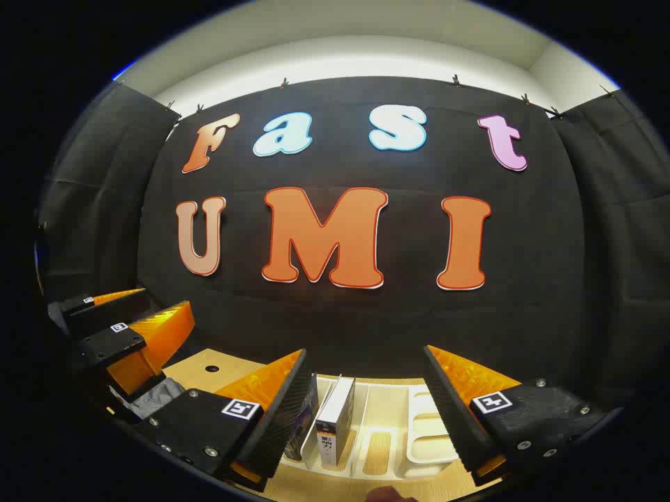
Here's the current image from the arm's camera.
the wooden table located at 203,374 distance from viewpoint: 23.6 in
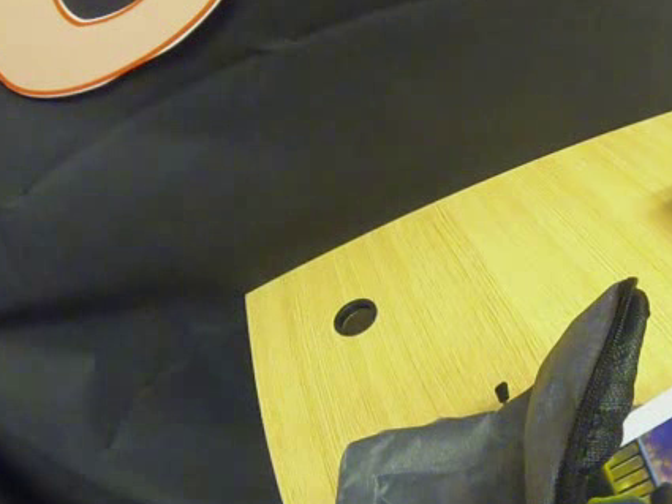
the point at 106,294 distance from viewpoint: 26.2 in
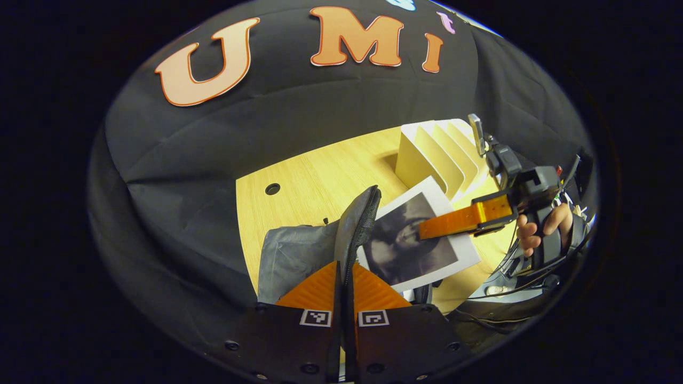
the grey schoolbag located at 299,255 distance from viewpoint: 14.4 in
